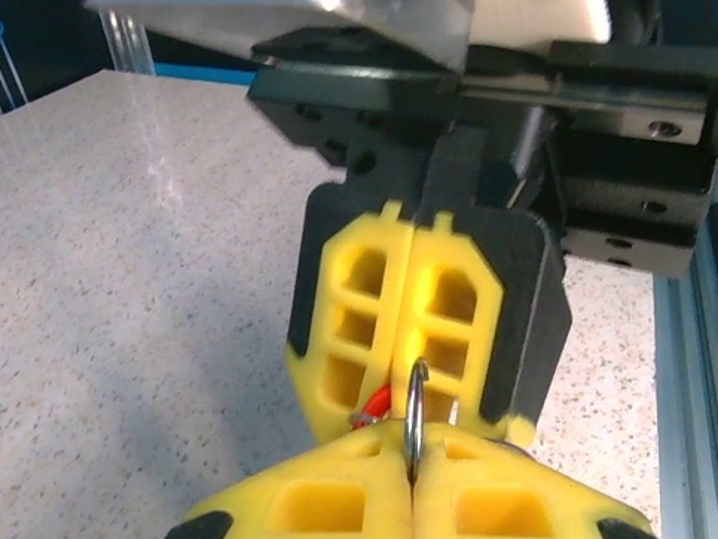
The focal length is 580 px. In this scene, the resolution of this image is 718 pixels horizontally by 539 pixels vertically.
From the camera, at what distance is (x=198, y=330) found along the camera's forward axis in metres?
0.38

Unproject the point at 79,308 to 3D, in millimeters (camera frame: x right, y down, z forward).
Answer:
(-186, 25, 403)

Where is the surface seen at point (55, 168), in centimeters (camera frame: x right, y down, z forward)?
(-28.9, -9.7, 57.1)

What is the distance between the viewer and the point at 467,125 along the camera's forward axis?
4.30 inches

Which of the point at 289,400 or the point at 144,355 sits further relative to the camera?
the point at 144,355

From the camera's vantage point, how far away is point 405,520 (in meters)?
0.07

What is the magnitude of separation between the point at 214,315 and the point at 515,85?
0.31 m

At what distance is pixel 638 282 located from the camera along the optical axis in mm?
388

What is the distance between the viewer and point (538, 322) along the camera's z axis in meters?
0.10

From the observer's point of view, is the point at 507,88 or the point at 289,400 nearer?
the point at 507,88

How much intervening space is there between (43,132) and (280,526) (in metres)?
0.68

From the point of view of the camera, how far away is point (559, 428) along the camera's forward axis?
300 millimetres

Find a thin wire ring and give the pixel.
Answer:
(415, 407)

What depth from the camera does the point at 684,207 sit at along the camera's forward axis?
0.12 metres

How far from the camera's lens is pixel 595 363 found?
1.092ft

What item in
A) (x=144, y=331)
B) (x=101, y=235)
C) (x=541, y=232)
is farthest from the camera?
(x=101, y=235)

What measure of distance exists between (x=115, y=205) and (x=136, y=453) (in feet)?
0.88

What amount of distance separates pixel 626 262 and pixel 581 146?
3.8 cm
